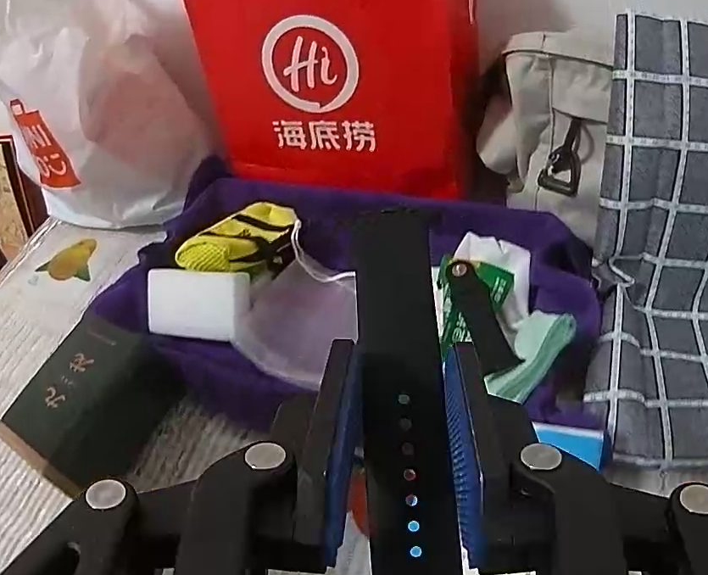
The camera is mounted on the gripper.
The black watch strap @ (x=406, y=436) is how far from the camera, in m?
0.11

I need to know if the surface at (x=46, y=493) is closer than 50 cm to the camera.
yes

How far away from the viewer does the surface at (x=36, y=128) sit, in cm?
41

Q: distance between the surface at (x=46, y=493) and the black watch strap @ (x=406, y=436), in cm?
34

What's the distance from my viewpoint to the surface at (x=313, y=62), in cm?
38

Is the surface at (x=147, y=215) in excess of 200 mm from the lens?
yes

